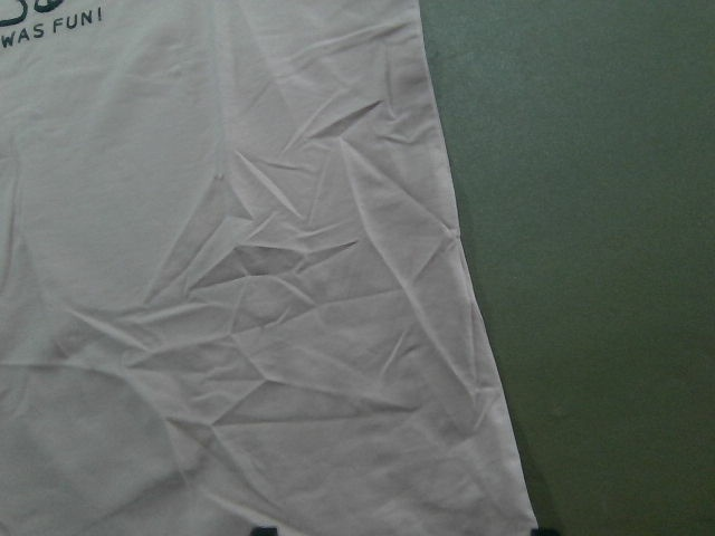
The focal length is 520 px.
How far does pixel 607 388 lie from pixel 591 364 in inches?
0.43

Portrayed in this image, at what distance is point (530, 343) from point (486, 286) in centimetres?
3.1

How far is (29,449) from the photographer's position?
24.9cm

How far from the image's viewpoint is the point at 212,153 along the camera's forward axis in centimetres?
27.2

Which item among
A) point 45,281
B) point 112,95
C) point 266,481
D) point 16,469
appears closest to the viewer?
point 266,481

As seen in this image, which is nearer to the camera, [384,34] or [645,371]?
[645,371]

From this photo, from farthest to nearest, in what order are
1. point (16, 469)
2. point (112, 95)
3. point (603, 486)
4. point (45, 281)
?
point (112, 95) → point (45, 281) → point (16, 469) → point (603, 486)

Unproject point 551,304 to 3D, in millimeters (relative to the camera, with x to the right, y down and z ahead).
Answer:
(83, 16, 224)

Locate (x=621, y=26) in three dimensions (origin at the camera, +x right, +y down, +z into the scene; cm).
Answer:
(12.8, -11.7, 25.0)

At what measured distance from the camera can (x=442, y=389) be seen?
223 millimetres

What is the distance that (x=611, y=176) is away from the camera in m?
0.233

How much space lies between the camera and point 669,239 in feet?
0.729

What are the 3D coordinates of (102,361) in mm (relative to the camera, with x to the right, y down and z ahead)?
(-126, 47, 254)

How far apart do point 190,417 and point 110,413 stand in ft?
0.136

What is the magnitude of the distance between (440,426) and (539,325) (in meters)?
0.060

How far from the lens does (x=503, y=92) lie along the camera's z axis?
9.96 inches

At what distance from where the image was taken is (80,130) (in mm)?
292

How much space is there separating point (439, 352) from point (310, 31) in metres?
0.184

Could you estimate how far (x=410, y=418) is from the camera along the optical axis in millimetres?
222

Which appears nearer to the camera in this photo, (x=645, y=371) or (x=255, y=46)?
(x=645, y=371)

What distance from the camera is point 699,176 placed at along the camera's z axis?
22.6cm

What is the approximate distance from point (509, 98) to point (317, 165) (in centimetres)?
10.0

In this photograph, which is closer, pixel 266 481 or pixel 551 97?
pixel 266 481
